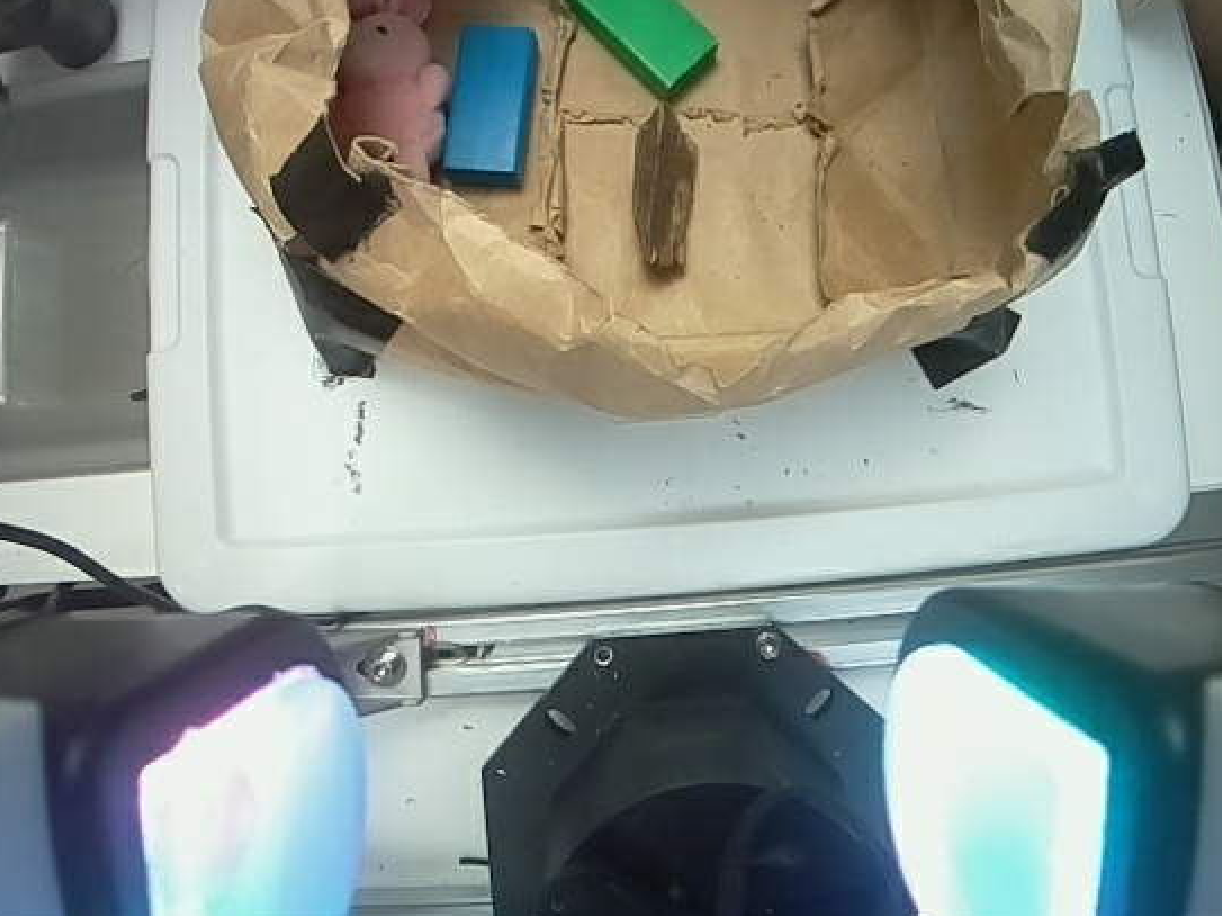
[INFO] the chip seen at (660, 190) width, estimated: 0.9 in
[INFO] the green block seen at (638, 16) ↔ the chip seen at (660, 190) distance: 2.8 in
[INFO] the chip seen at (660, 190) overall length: 2.7 in
